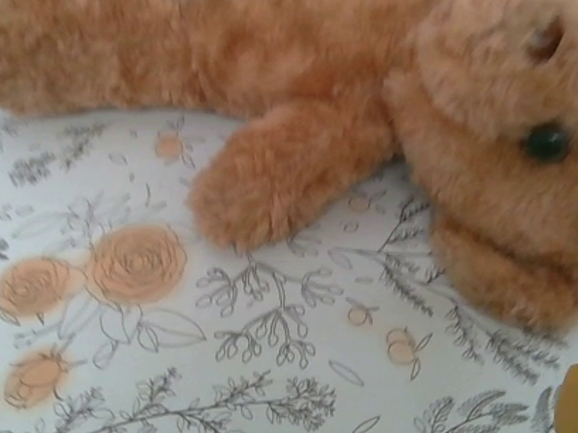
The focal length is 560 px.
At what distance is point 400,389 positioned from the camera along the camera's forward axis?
0.195 m

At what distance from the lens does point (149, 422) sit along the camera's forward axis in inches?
7.31

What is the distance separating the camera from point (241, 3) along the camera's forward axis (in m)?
0.230

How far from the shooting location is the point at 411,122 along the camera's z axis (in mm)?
206

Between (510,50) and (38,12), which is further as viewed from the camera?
(38,12)

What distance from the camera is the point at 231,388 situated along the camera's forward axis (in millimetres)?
193

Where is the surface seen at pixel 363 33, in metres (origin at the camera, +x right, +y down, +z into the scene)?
(0.028, -0.070, 0.211)

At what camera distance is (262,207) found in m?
0.213

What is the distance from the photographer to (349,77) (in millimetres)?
217

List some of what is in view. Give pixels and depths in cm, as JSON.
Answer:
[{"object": "brown teddy bear", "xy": [384, 94], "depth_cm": 21.6}]

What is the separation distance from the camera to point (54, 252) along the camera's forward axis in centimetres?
22.7

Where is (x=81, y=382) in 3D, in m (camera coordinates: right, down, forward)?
(-0.072, 0.058, 0.193)

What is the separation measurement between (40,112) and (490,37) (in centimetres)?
20.3

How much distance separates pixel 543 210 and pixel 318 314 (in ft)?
0.286

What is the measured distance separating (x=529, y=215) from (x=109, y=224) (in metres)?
0.164

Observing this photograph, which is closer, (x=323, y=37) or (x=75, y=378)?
(x=75, y=378)

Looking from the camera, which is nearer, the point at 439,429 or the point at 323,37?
the point at 439,429

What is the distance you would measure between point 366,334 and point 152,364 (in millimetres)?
78
